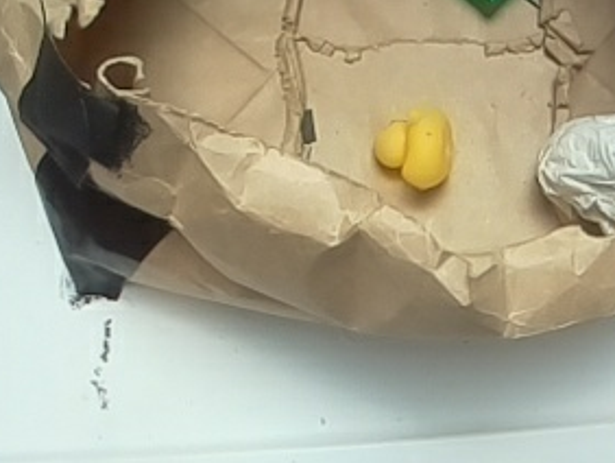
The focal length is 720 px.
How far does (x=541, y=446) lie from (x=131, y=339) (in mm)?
171

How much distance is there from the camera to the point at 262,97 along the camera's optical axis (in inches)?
12.31

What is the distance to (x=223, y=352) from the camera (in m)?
0.290

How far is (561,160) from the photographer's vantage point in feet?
0.844

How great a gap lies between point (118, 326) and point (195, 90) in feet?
0.343

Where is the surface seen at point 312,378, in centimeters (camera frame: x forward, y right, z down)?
(28.7, 0.2, 5.9)

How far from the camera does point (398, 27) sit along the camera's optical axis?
31.4cm

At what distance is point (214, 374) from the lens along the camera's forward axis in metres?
0.289

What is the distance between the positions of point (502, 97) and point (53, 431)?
0.756ft

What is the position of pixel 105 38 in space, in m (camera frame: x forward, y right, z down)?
(0.319, -0.086, -0.083)

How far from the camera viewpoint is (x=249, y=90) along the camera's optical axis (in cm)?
31.4

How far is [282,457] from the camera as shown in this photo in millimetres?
280

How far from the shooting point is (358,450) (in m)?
0.279

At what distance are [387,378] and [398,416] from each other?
0.015 meters

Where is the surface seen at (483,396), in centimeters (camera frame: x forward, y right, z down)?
(28.2, 7.0, 6.5)

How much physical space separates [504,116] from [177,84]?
0.139 metres

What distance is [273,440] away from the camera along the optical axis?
11.12 inches

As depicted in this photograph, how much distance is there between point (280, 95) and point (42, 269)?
0.123 meters
